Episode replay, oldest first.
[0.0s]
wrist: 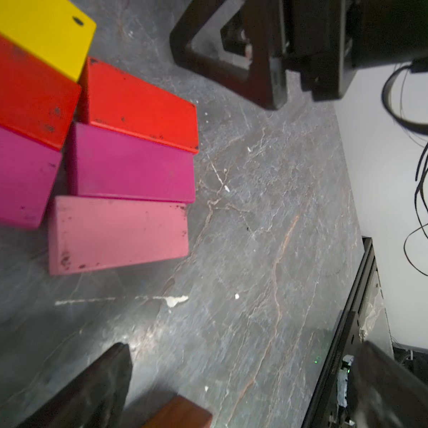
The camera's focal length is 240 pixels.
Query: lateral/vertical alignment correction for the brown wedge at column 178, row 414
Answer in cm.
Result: You'd go 3 centimeters left and 5 centimeters down.
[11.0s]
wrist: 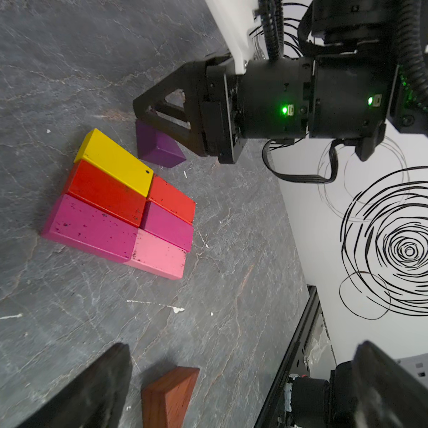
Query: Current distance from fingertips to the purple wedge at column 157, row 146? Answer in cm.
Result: It measures 20 centimeters.
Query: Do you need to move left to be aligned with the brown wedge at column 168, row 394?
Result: Yes
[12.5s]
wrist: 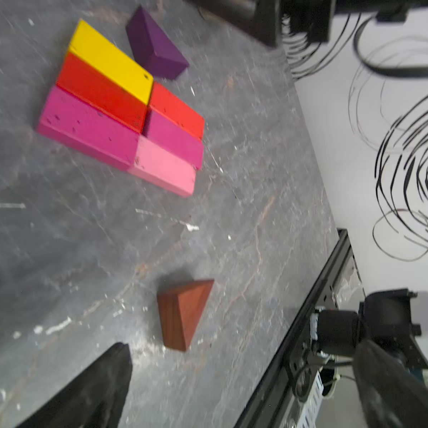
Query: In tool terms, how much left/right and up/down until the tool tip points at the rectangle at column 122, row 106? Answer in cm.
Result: Slide 9 centimeters left and 7 centimeters up.
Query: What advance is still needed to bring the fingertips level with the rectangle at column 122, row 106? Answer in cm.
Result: About 15 centimeters.
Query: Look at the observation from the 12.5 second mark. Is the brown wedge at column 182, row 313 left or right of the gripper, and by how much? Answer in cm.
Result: 4 centimeters left, roughly.
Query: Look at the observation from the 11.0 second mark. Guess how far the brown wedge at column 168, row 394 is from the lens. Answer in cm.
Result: The depth is 19 centimeters.
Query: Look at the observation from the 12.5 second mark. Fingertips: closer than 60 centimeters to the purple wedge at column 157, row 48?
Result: Yes
